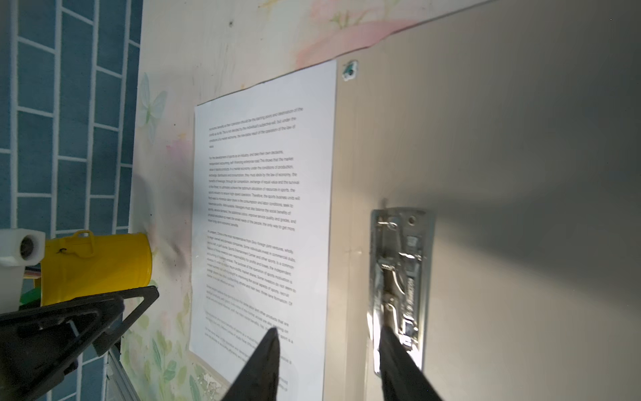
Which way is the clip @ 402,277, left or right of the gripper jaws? right
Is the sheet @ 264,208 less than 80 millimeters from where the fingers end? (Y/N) N
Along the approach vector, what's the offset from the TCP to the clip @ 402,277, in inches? approximately 2.0 inches
